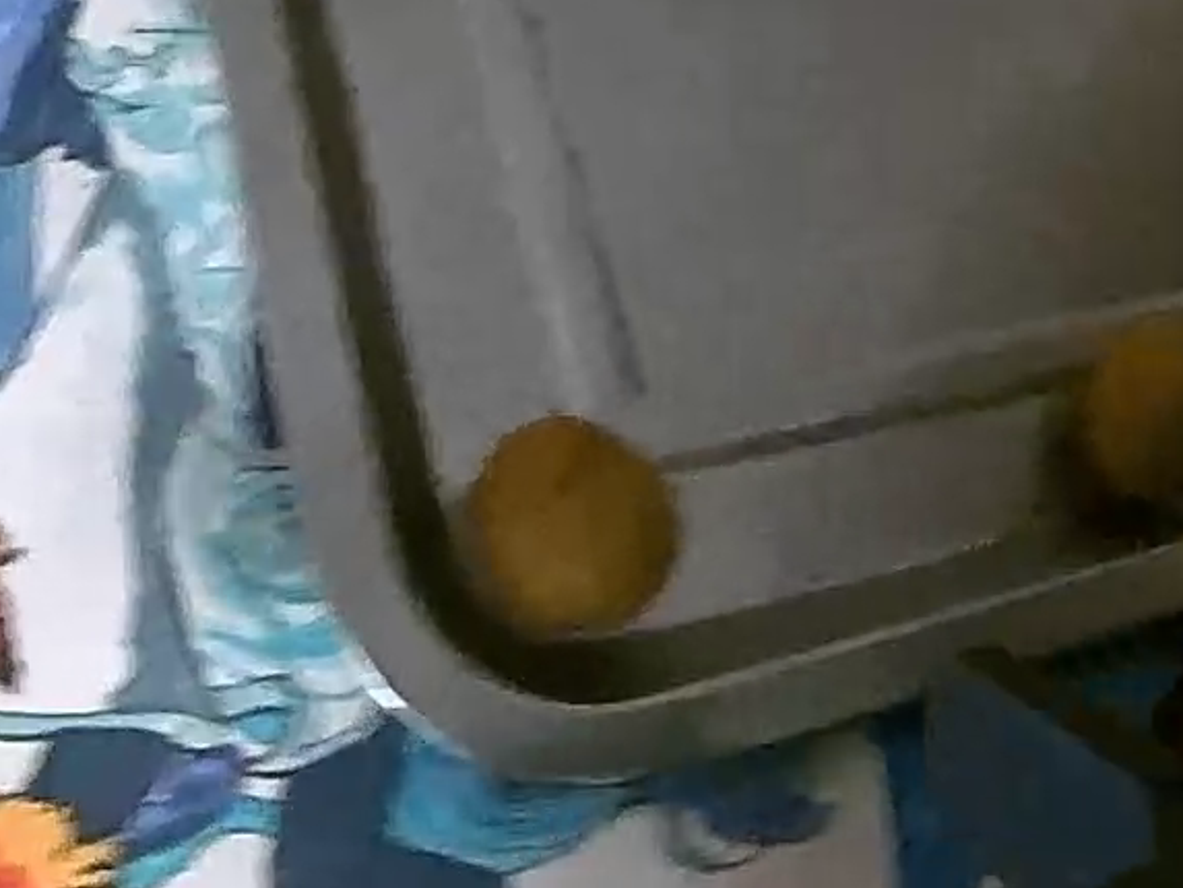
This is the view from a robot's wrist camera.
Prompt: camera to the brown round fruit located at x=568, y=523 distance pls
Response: 7.8 inches

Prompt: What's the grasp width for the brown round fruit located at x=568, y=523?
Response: 1.1 inches

